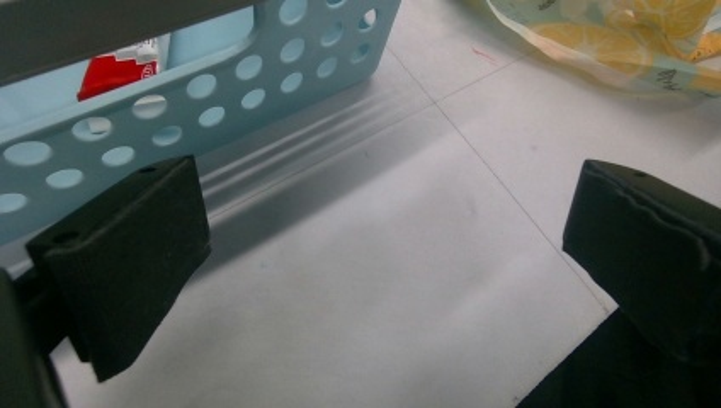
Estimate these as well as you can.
> does the basket at [255, 84] exceed 20 centimetres in distance from the camera
No.
> does the spot at [580, 296] exceed 20 centimetres in distance from the camera
No.
> does the spot at [398, 118] exceed 8 centimetres in distance from the camera
Yes.
> does the spot at [48, 157] exceed 4 centimetres in distance from the camera
Yes.
> does the spot at [116, 381] exceed 20 centimetres in distance from the camera
No.
